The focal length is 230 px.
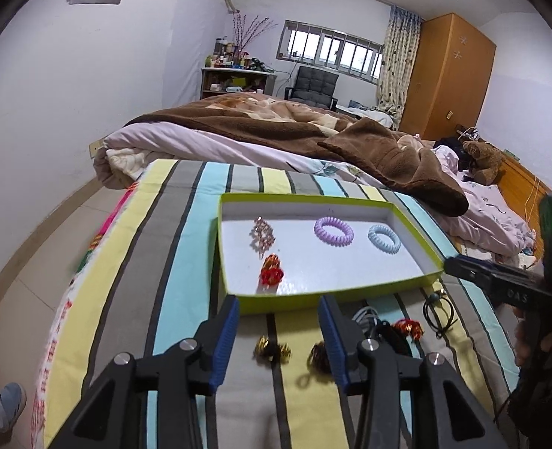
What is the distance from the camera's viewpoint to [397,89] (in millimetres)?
1966

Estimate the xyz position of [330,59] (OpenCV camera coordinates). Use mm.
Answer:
(624, -1938, 2132)

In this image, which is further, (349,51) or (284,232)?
(349,51)

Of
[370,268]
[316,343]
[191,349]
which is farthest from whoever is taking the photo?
[370,268]

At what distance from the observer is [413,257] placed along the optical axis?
30.0 centimetres

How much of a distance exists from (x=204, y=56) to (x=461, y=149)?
8.098 ft

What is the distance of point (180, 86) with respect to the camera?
169.6 centimetres

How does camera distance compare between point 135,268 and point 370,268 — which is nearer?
point 135,268

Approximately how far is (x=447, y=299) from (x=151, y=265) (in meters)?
0.35

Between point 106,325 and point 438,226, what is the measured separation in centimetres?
54.8

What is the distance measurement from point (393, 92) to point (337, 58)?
758 millimetres

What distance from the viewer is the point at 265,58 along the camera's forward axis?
2168 mm

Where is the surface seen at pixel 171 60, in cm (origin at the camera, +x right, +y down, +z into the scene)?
(-84.6, -135.8, 138.9)

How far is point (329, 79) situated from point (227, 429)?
270.8 centimetres

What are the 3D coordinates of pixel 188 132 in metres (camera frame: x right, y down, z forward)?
(-0.239, -0.255, 0.569)

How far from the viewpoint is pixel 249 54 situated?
2140 millimetres

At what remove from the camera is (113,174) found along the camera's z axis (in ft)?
1.81

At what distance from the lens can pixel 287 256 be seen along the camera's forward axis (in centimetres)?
25.5

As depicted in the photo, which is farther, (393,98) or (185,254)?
(393,98)

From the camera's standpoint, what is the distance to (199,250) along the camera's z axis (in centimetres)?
23.9

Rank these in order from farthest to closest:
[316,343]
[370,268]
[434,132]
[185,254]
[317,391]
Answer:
[434,132] > [370,268] > [185,254] > [316,343] > [317,391]

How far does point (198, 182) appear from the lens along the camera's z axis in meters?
0.34

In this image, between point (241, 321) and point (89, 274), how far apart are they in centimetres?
16.7
